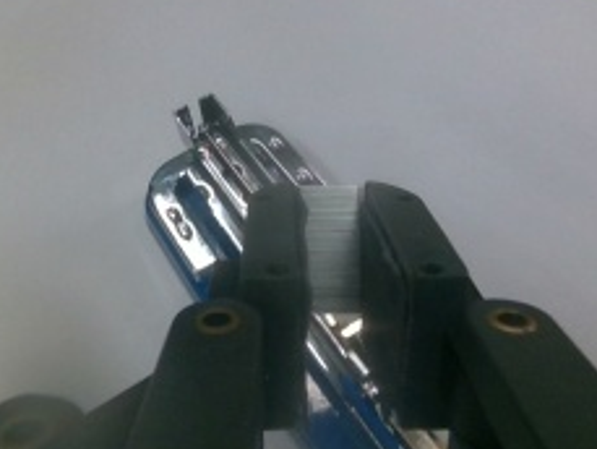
3D distance between the spot at pixel 316,11 and the spot at pixel 11,113: 6 inches
the spot at pixel 543,121 z distance from camera: 9 inches
the spot at pixel 316,11/the spot at pixel 421,408 closer to camera: the spot at pixel 421,408
distant one of the spot at pixel 548,168, the spot at pixel 11,113: the spot at pixel 11,113
range to the spot at pixel 462,71: 9 inches
measured depth of the spot at pixel 350,77: 9 inches
distance between the spot at pixel 543,121 and the spot at pixel 421,408: 7 inches
